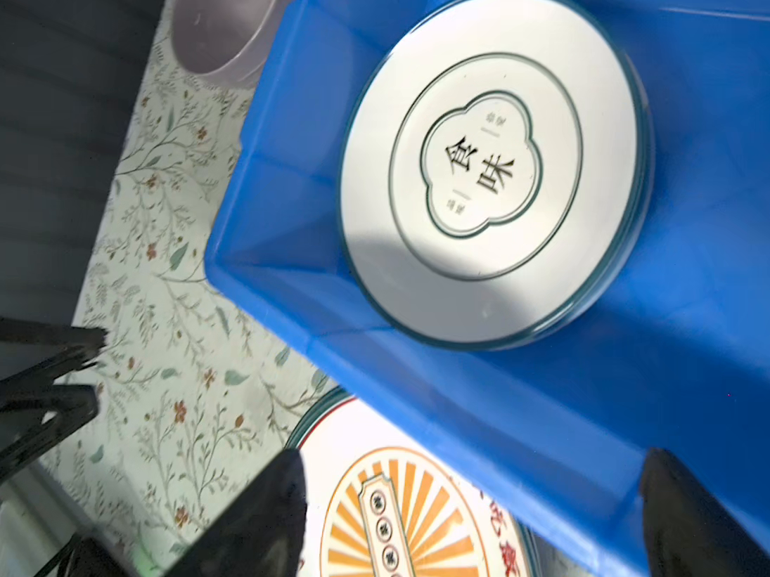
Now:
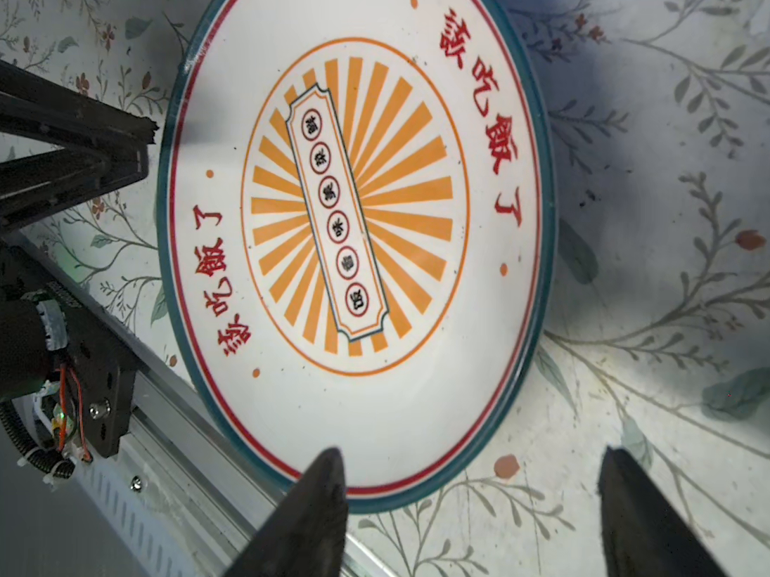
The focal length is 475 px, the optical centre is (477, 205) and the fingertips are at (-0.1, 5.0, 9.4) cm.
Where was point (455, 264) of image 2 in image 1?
out of view
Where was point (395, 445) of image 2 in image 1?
out of view
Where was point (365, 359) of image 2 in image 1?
out of view
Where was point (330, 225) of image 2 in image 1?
out of view
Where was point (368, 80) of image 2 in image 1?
[420, 481]
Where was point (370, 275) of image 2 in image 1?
out of view
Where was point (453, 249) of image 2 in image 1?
out of view
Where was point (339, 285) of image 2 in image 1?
out of view
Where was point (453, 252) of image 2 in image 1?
out of view
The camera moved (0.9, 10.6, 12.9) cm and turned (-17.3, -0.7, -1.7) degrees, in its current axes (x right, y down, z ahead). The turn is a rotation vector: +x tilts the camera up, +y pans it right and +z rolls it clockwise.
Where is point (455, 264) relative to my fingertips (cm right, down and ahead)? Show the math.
Match in image 1: out of view, so can't triangulate
Estimated depth ≈ 16.1 cm
Right of the camera = (x - centre x) * depth / focal length = (455 - 477) * 16.1 / 475 = -0.7 cm
Down from the camera = (y - centre y) * depth / focal length = (264 - 205) * 16.1 / 475 = 2.0 cm
From the fingertips = (right, down, depth) - fingertips = (-0.7, 2.0, 16.1) - (-0.1, 5.0, 9.4) = (-0.6, -3.0, 6.7) cm
Between the fingers? no
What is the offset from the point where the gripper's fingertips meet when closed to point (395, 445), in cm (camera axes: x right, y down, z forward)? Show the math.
Match in image 1: out of view, so can't triangulate
Estimated depth ≈ 16.5 cm
Right of the camera ≈ -2.8 cm
Down from the camera ≈ 7.8 cm
From the fingertips = (right, down, depth) - fingertips = (-2.8, 7.8, 16.5) - (-0.1, 5.0, 9.4) = (-2.7, 2.8, 7.1) cm
Between the fingers? no
